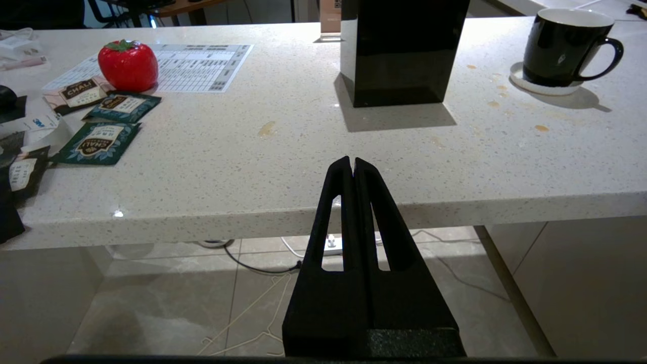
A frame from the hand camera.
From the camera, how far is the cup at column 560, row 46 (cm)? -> 44.7
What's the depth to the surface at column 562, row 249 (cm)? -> 88.1
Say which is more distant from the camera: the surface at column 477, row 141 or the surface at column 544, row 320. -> surface at column 544, row 320
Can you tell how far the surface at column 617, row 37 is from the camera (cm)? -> 65.7
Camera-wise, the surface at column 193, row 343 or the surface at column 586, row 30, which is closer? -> surface at column 586, row 30
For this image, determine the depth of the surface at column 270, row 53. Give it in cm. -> 62.9
